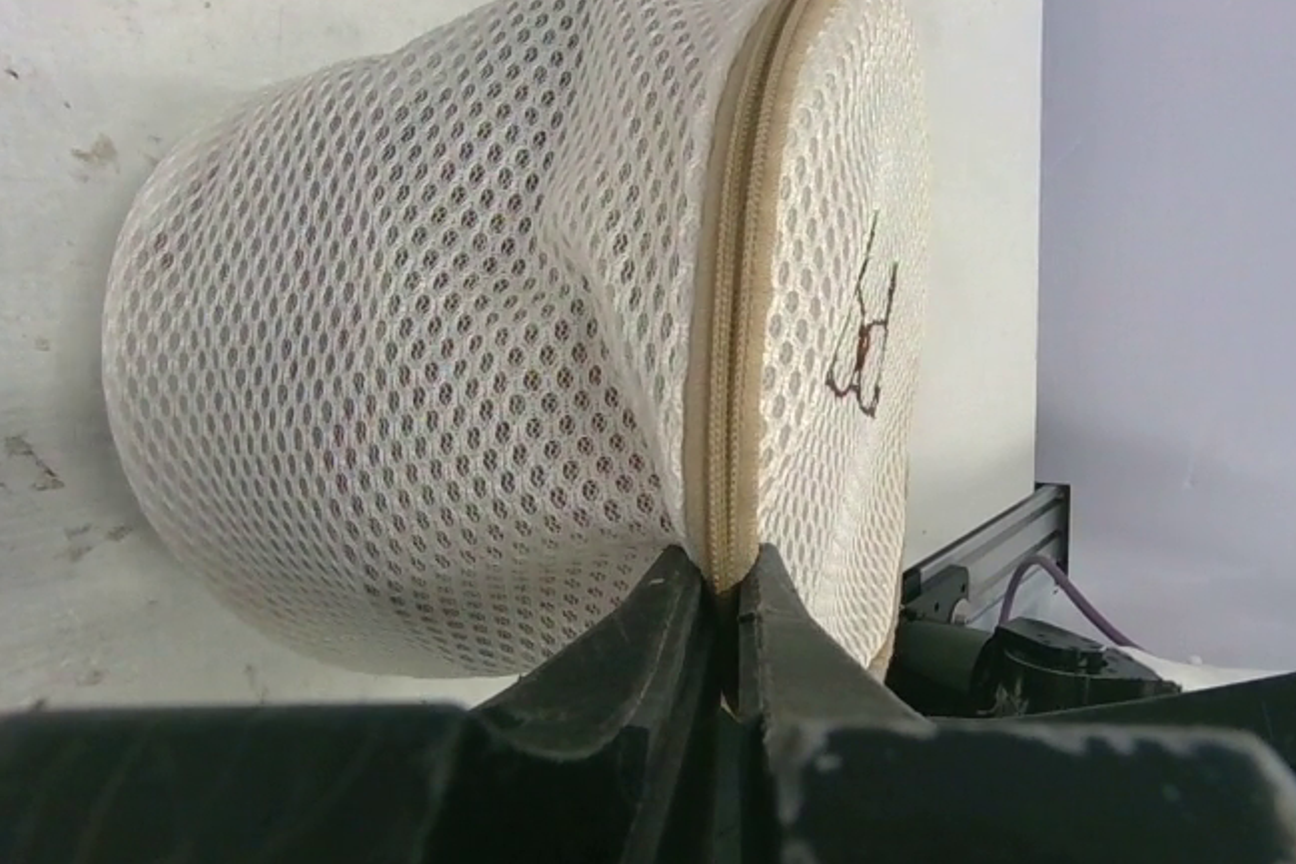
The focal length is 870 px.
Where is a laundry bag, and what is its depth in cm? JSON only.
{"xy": [518, 274], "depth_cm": 14.0}
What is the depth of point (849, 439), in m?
0.18
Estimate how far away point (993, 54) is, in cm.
56.6
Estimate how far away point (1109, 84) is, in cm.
65.2
